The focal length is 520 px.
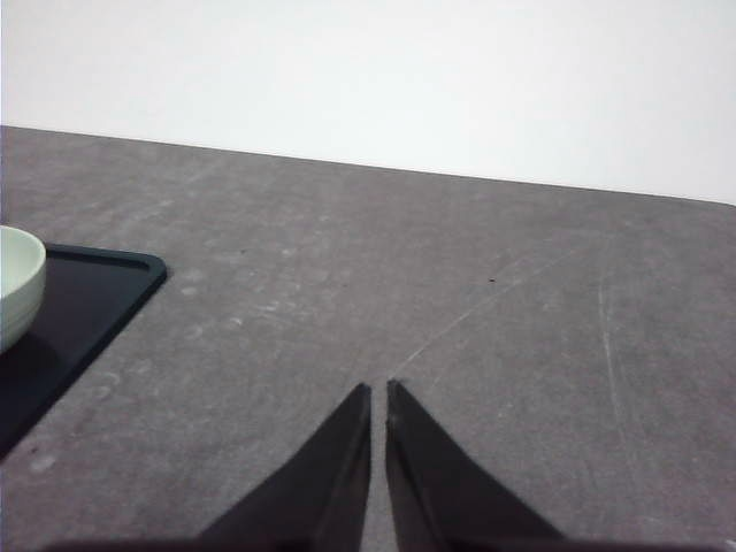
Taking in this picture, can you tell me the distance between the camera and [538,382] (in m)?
0.346

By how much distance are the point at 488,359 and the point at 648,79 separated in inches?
19.12

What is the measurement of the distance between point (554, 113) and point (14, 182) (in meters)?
0.646

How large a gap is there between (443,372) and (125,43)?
2.090 ft

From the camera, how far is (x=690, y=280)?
1.628 ft

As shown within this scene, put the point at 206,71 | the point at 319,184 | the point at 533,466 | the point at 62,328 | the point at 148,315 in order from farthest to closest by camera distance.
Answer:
1. the point at 206,71
2. the point at 319,184
3. the point at 148,315
4. the point at 62,328
5. the point at 533,466

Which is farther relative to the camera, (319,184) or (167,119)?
(167,119)

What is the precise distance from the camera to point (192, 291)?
409mm

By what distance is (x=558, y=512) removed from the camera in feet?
0.856

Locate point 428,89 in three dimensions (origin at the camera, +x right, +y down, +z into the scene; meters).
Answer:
(0.066, -0.242, 0.681)

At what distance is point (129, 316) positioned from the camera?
370 millimetres

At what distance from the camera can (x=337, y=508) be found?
0.248ft

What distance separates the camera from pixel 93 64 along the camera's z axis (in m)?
0.715

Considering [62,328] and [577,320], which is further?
[577,320]

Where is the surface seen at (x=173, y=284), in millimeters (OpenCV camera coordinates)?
(-163, 8, 415)

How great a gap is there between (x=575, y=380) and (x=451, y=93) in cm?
45.1

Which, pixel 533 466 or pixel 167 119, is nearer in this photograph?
pixel 533 466

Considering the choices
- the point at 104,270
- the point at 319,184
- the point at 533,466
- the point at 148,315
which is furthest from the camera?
the point at 319,184

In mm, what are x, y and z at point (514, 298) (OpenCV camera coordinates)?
(116, 20, 441)

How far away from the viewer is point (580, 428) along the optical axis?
1.028ft

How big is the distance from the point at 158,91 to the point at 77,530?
25.04 inches

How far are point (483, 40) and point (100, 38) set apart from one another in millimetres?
504

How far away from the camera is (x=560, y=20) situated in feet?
2.060
